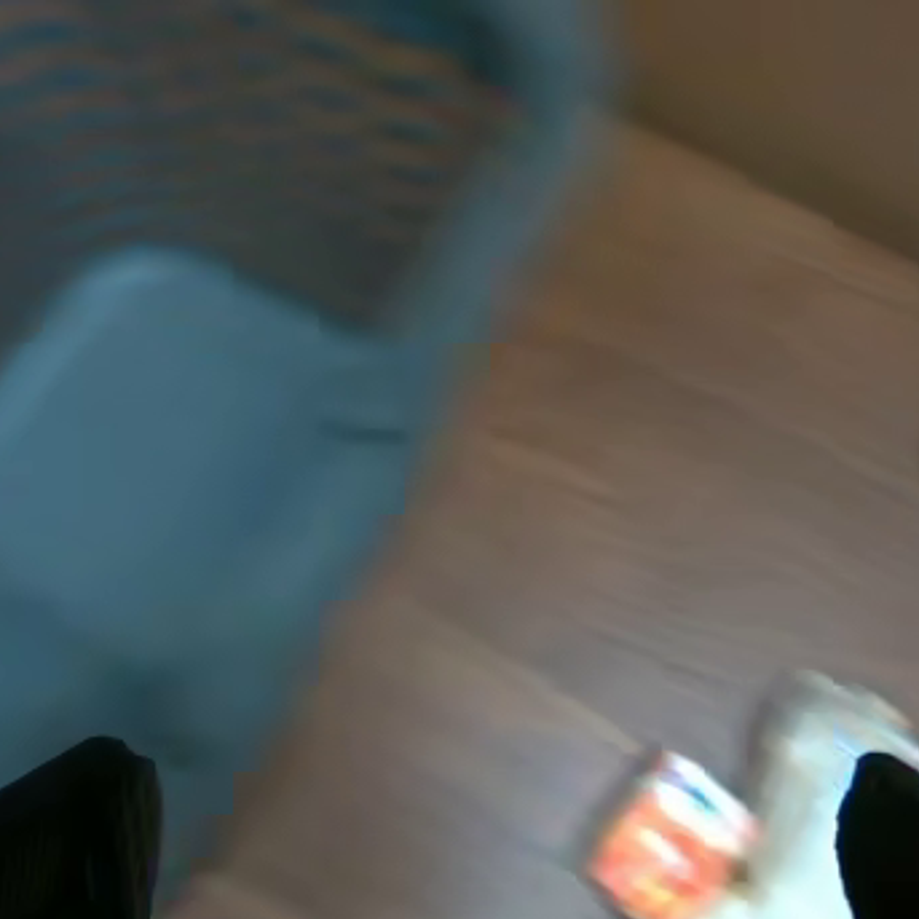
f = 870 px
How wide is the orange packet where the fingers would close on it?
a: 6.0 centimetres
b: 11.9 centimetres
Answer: a
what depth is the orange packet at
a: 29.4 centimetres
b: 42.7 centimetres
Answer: b
